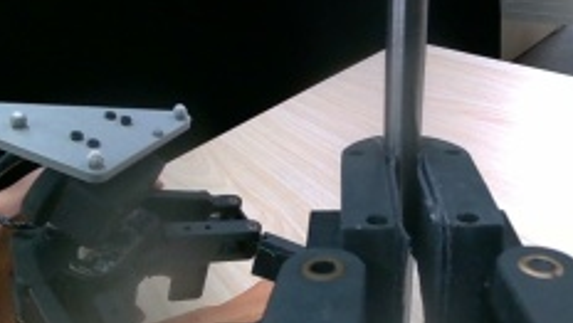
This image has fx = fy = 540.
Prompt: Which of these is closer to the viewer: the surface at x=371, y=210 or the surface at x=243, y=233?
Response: the surface at x=371, y=210

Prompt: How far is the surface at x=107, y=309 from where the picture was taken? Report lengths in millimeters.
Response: 220 mm, roughly.

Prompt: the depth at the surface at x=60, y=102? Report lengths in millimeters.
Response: I'd estimate 1318 mm.

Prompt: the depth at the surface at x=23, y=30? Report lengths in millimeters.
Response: Roughly 1238 mm.

